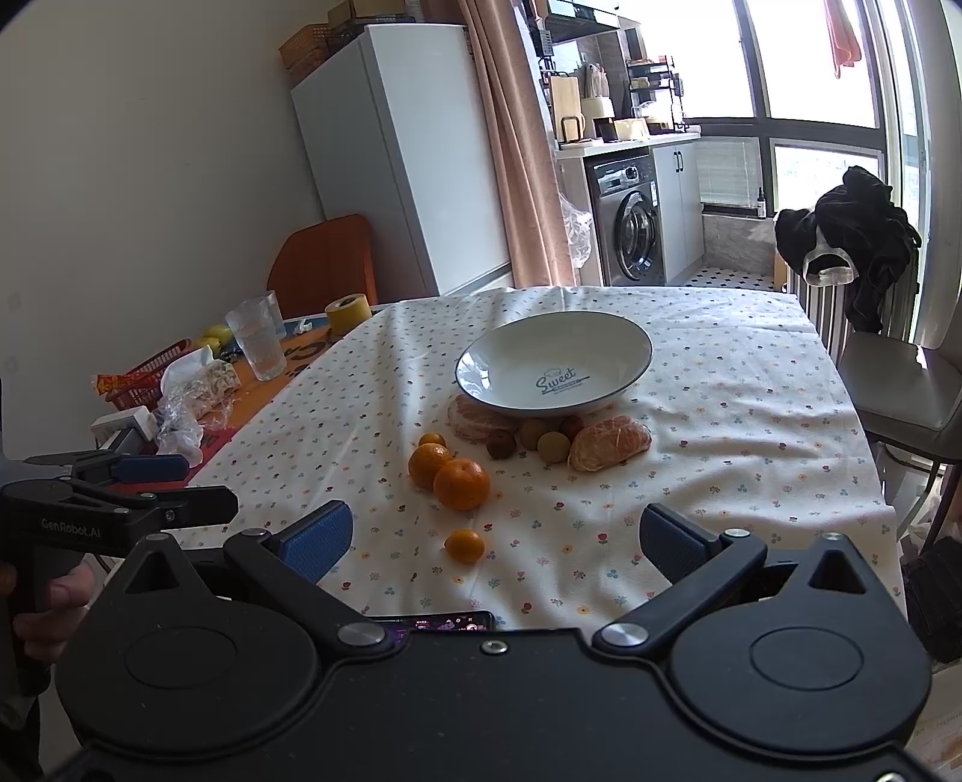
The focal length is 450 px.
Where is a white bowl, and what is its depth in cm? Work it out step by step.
Pixel: (556, 362)
Endpoints: (455, 375), (651, 354)
Apparent size = sqrt((651 - 455)^2 + (375 - 354)^2) = 197 px
Real size: about 20.2 cm
Distance from the camera = focal length * real size / apparent size = 450 * 20.2 / 197 = 46.1 cm
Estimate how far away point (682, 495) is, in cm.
30.8
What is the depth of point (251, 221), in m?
1.30
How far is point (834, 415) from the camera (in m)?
0.33
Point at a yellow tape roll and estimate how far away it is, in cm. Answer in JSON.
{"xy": [346, 313], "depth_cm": 76.2}
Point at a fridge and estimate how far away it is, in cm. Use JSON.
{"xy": [389, 115], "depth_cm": 102.1}
